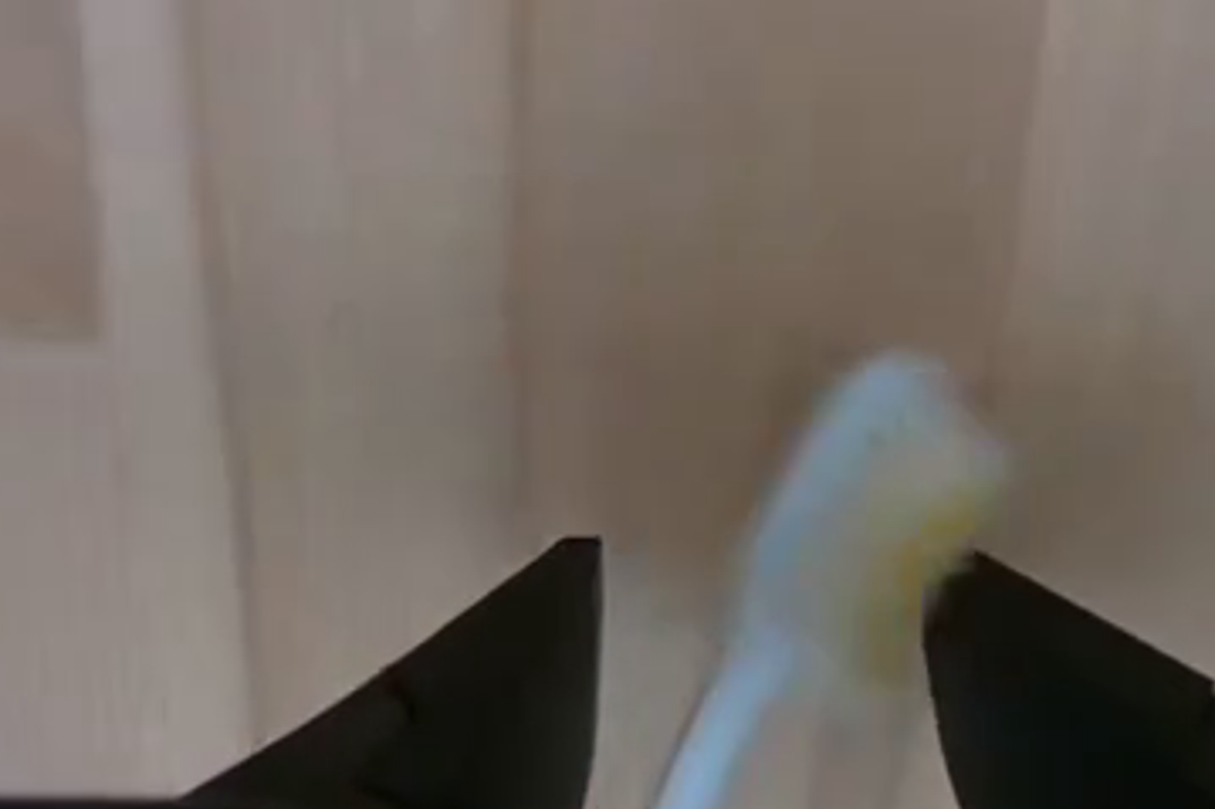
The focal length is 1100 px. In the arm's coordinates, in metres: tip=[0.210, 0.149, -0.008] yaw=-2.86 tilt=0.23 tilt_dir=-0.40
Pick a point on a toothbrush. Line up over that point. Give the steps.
Toothbrush: at (878, 506)
Where the gripper would land: (763, 578)
Error right in the image ≈ 0.012 m
Error up in the image ≈ 0.008 m
Image right, in the arm's axes = (cos(yaw), sin(yaw)) = (cos(-2.86), sin(-2.86)) = (-0.961, -0.278)
Image up, in the arm's axes = (-sin(yaw), cos(yaw)) = (0.278, -0.961)
Move = error right · image right + error up · image up = 0.012 · (-0.961, -0.278) + 0.008 · (0.278, -0.961) = (-0.009, -0.011) m
Target = tip + move = (0.210, 0.149) + (-0.009, -0.011) = (0.201, 0.138) m
Length of the move = √((-0.009)² + (-0.011)²) = 0.014 m
Lined up to begin with (within 0.02 m)? 0.014 < 0.02, so yes
